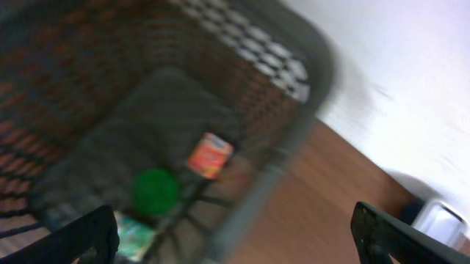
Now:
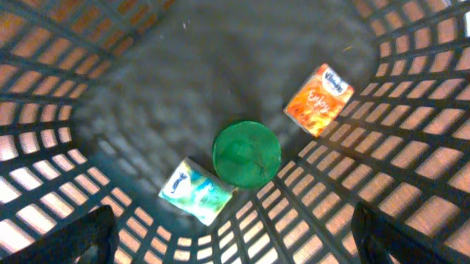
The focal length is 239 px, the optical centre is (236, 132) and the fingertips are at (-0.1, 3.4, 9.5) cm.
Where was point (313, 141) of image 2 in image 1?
[209, 182]
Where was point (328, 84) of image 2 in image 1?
[213, 144]
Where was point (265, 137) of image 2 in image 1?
[165, 177]
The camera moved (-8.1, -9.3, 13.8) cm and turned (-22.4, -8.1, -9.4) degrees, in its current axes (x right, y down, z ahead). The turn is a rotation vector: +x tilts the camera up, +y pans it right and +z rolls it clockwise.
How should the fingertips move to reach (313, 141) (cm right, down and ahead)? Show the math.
Match in image 1: (209, 182)
Lens distortion: small
With the camera's turn undone = (209, 182) rotated by (22.4, 8.1, 9.4) degrees = (243, 85)
Parallax in x = 243 − 313 = -70 px
Pixels from centre = 243 − 236 = 7 px
Depth = (focal length × move right − pixels from centre × move ahead) ÷ parallax = (239 × (-8.1) − 7 × 13.8) ÷ (-70) = (-1935.9 − 96.6) ÷ (-70) = -2032.5 ÷ (-70) = 29.0 cm
Right of the camera = (x − centre x) × depth ÷ focal length = (313 − 236) × 29.0 ÷ 239 = 9.3 cm
Down from the camera = (y − centre y) × depth ÷ focal length = (141 − 132) × 29.0 ÷ 239 = 1.1 cm
Offset = (right, down, depth) − fingertips = (9.3, 1.1, 29.0) − (-0.1, 3.4, 9.5) = (9.4, -2.3, 19.5) cm
If I closed now, would that point be between the fingertips? no
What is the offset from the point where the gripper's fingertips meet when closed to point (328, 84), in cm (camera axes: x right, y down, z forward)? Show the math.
Match in image 1: (213, 144)
Lens distortion: small
With the camera's turn undone = (213, 144) rotated by (22.4, 8.1, 9.4) degrees = (253, 46)
Parallax in x = 253 − 328 = -75 px
Pixels from centre = 253 − 236 = 17 px
Depth = (focal length × move right − pixels from centre × move ahead) ÷ parallax = (239 × (-8.1) − 17 × 13.8) ÷ (-75) = (-1935.9 − 234.6) ÷ (-75) = -2170.5 ÷ (-75) = 28.9 cm
Right of the camera = (x − centre x) × depth ÷ focal length = (328 − 236) × 28.9 ÷ 239 = 11.1 cm
Down from the camera = (y − centre y) × depth ÷ focal length = (84 − 132) × 28.9 ÷ 239 = -5.8 cm
Offset = (right, down, depth) − fingertips = (11.1, -5.8, 28.9) − (-0.1, 3.4, 9.5) = (11.2, -9.2, 19.4) cm
If I closed now, would that point be between the fingertips? no
